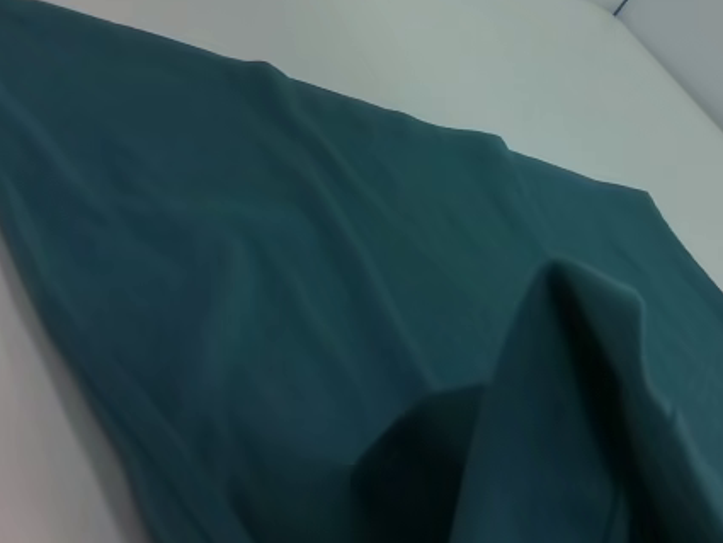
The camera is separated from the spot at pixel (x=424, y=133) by 62 cm.
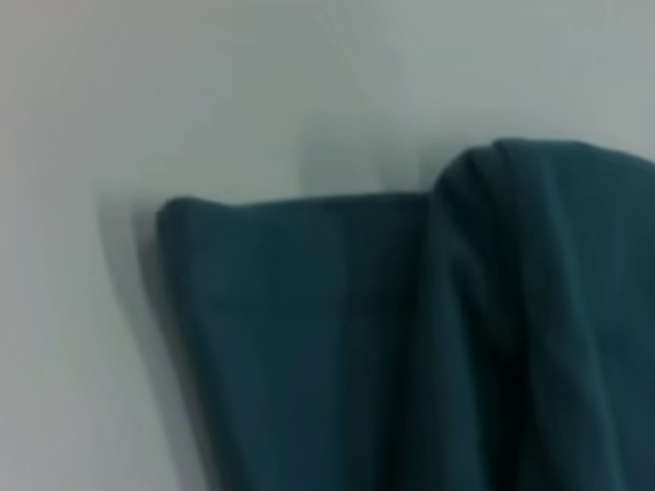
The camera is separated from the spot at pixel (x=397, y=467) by 23 cm.
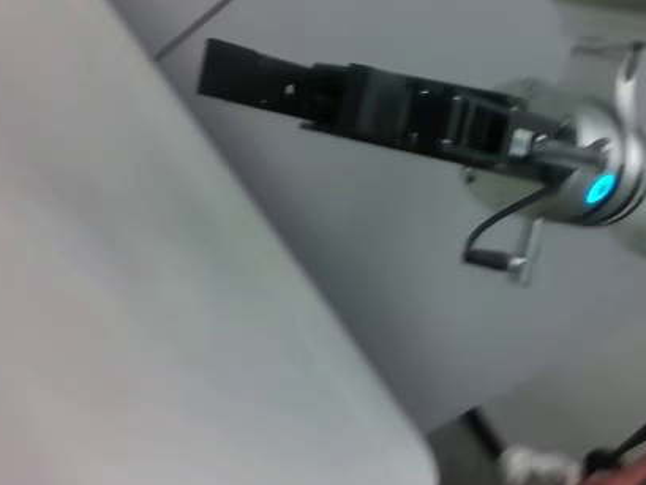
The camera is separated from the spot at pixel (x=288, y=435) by 61 cm.
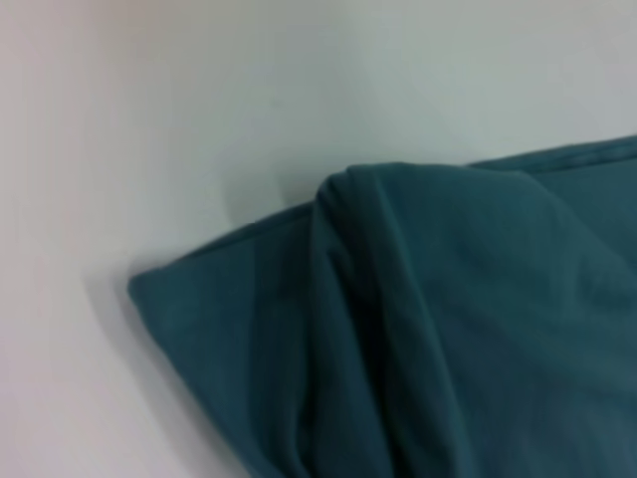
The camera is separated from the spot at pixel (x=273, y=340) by 21 cm.
